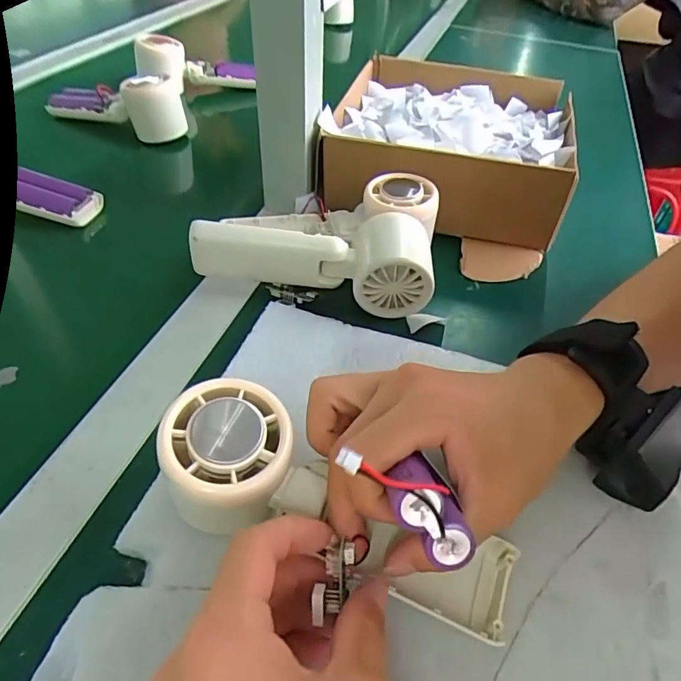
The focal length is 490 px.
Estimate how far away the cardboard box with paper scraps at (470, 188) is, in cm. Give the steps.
Edge pixels: (317, 172), (578, 172)
Physical size ≈ 24.8 cm
Apparent size = 578 - 317 = 261 px
Distance = focal length · physical size / apparent size = 490 · 24.8 / 261 = 46.6 cm
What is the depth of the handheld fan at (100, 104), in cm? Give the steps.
Edge pixels: (45, 110), (182, 101)
Physical size ≈ 15.0 cm
Apparent size = √((182 - 45)² + (110 - 101)²) = 137 px
Distance = focal length · physical size / apparent size = 490 · 15.0 / 137 = 53.6 cm
